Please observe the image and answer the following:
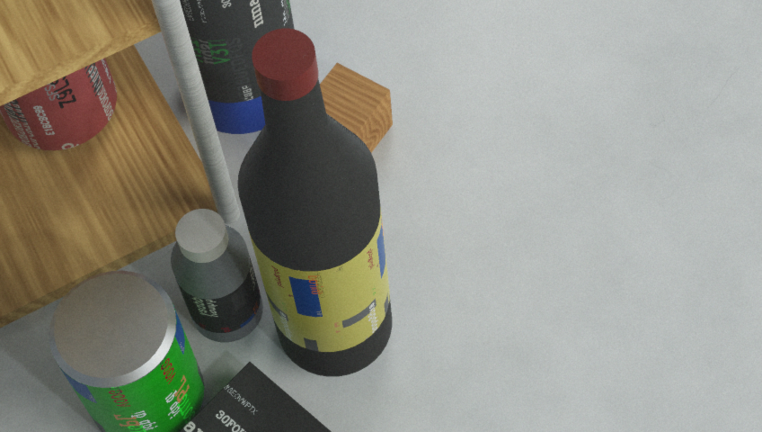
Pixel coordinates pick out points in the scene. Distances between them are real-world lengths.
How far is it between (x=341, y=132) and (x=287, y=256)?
79 millimetres

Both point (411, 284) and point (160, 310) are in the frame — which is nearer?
point (160, 310)

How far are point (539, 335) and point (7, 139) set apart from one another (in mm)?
398

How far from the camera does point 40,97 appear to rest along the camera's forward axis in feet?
3.016

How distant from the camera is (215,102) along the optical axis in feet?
3.162

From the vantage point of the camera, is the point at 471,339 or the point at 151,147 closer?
the point at 471,339

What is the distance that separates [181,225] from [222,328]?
9.2 centimetres

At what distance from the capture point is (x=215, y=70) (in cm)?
92.9

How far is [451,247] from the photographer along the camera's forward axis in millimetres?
944

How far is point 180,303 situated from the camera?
0.933m

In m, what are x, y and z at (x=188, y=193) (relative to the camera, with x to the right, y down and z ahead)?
(-0.132, -0.016, 0.960)

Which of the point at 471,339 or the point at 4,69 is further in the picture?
the point at 471,339

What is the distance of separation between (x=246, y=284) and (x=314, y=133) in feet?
0.660

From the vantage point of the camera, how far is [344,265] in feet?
2.543

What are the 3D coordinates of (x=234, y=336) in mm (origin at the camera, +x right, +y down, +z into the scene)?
(-96, 78, 912)

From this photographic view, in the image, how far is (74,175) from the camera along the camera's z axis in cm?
97.1

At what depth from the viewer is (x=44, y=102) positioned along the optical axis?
0.924 meters
